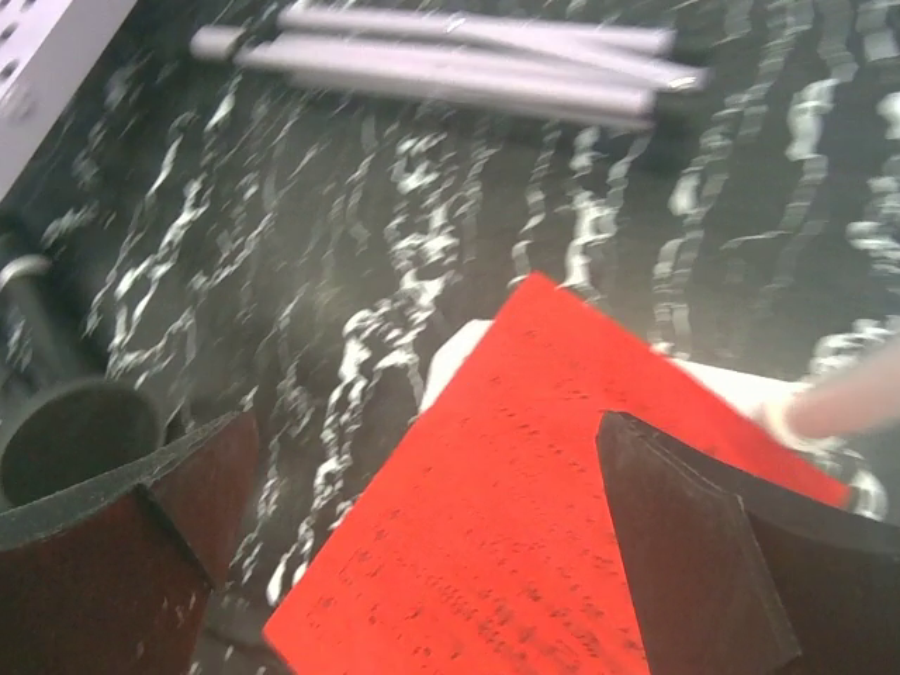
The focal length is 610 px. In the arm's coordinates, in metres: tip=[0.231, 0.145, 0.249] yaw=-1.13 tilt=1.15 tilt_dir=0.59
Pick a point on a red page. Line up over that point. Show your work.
Red page: pixel (464, 580)
Going straight down, the gripper lands at: (553, 468)
Offset right in the picture ≈ -0.057 m
Offset up in the picture ≈ -0.065 m
Picture right, in the arm's axes = (cos(yaw), sin(yaw)) = (cos(-1.13), sin(-1.13)) = (0.427, -0.904)
Picture up, in the arm's axes = (-sin(yaw), cos(yaw)) = (0.904, 0.427)
Move = offset right * picture right + offset up * picture up = -0.057 * (0.427, -0.904) + (-0.065) * (0.904, 0.427) = (-0.083, 0.024) m
Target = tip + move = (0.231, 0.145) + (-0.083, 0.024) = (0.148, 0.169) m
Distance to move = sqrt((-0.083)^2 + 0.024^2) = 0.086 m
Lined up before the move (within 0.02 m)? 0.086 >= 0.02, so no
